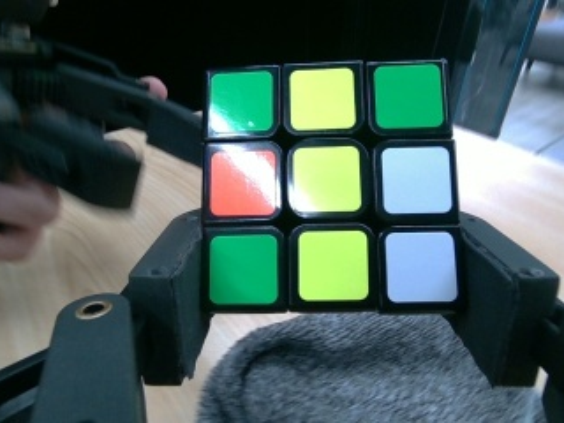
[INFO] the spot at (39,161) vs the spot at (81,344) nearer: The spot at (81,344)
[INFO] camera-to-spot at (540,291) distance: 6.6 cm
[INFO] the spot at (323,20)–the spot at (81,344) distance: 145.0 cm
